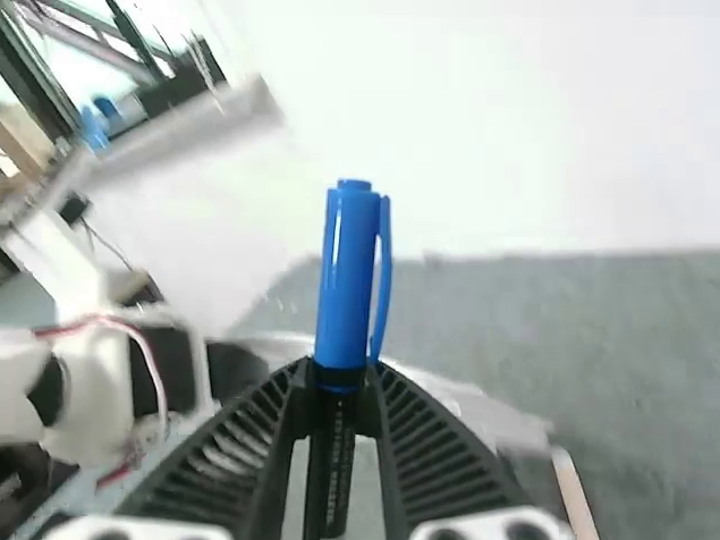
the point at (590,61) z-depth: 18 inches
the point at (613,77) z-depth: 18 inches
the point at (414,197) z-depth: 26 inches
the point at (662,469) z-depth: 13 inches
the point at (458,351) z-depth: 20 inches
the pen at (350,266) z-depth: 5 inches
